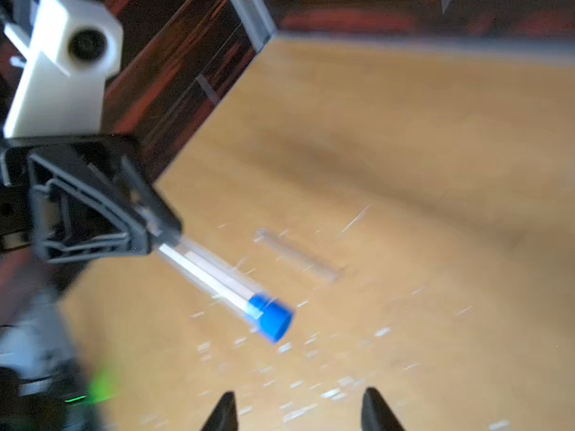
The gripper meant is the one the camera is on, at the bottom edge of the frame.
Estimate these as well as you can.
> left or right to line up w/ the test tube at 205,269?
Left.
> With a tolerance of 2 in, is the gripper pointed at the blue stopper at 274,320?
Yes.
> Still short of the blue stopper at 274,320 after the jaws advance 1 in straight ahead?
Yes.
